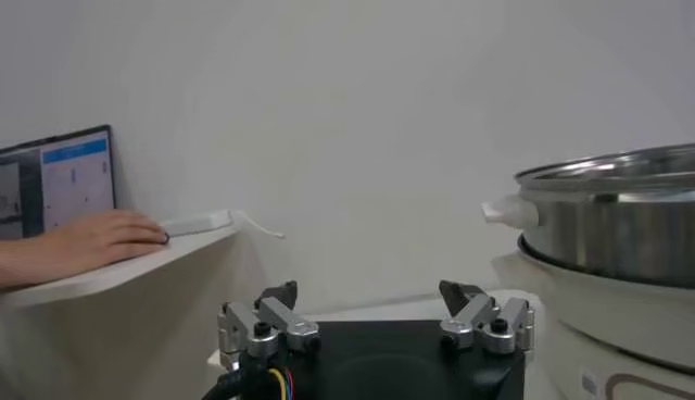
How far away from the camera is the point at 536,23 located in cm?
59.9

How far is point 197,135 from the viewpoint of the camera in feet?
2.364

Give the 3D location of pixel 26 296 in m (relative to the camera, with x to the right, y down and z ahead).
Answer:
(-0.359, 0.101, 0.397)

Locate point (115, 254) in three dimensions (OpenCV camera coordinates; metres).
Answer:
(-0.309, 0.065, 0.474)

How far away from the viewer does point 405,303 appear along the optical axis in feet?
2.239

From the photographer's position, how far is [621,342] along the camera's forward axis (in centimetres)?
26.4

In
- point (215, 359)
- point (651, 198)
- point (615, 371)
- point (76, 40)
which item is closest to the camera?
point (651, 198)

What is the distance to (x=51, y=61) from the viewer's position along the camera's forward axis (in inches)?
29.79

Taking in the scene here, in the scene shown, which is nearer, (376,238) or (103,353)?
(376,238)

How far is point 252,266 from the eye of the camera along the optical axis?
741 mm

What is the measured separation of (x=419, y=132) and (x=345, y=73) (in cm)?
17.4

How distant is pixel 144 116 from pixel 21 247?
0.391m

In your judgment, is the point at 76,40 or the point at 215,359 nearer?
the point at 215,359

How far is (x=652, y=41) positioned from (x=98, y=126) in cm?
103.6

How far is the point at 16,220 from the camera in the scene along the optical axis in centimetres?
76.2

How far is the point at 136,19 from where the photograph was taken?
0.713 m

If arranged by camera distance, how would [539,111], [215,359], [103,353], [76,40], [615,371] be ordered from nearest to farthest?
[615,371]
[215,359]
[539,111]
[76,40]
[103,353]

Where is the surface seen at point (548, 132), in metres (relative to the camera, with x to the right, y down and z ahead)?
(0.349, -0.128, 0.616)

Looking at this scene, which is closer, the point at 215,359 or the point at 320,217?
the point at 215,359

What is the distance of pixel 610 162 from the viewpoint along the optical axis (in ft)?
1.435

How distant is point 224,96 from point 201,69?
0.071 m

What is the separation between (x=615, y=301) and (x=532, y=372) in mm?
199

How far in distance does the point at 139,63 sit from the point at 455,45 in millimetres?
621
